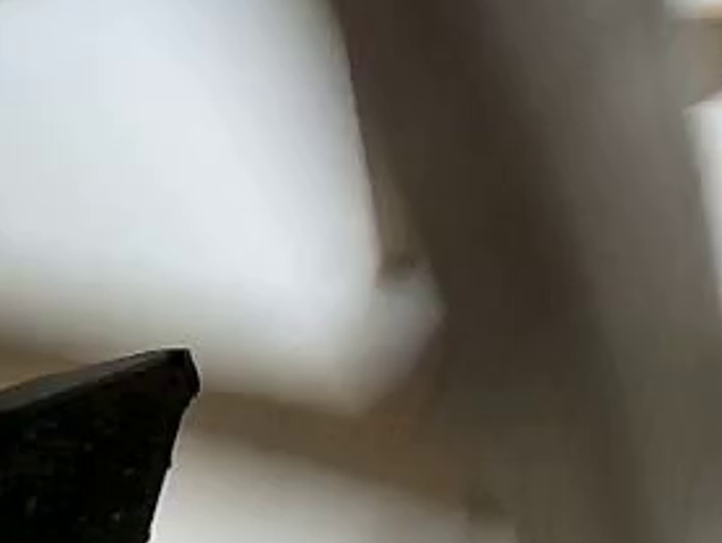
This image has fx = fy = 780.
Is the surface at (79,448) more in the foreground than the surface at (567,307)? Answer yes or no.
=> No.
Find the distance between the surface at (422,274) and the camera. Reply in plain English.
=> The camera is 6.1 cm from the surface at (422,274).
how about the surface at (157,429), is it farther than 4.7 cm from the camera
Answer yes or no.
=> Yes.
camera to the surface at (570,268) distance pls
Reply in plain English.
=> Around 5.8 cm.
